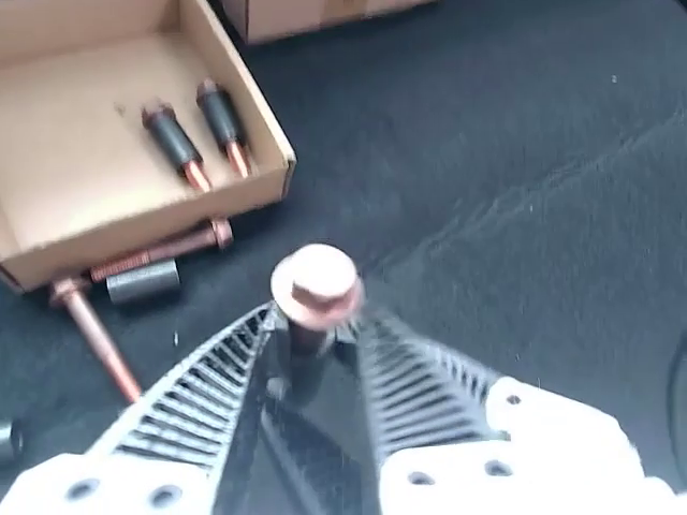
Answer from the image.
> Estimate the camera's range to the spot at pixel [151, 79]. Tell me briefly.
About 27.5 cm.
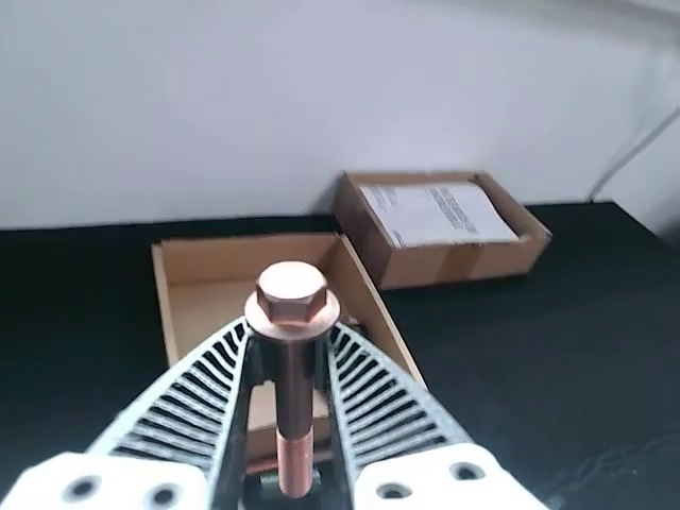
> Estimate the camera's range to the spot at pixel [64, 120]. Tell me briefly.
About 32.3 cm.
